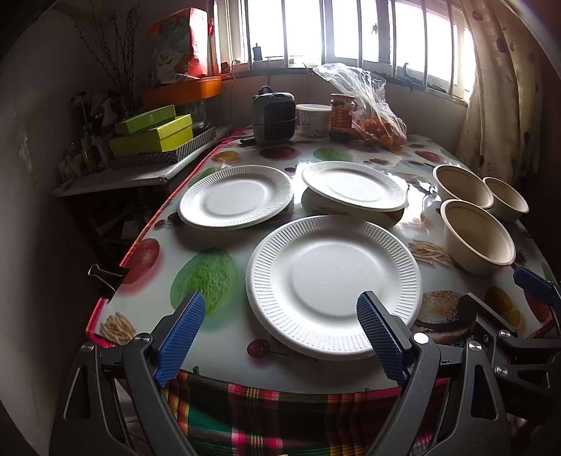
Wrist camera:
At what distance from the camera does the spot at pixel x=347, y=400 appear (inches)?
Somewhere near 4.8 inches.

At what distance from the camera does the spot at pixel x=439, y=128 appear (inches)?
Somewhere near 24.8 inches.

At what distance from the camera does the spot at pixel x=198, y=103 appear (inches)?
Somewhere near 23.5 inches.

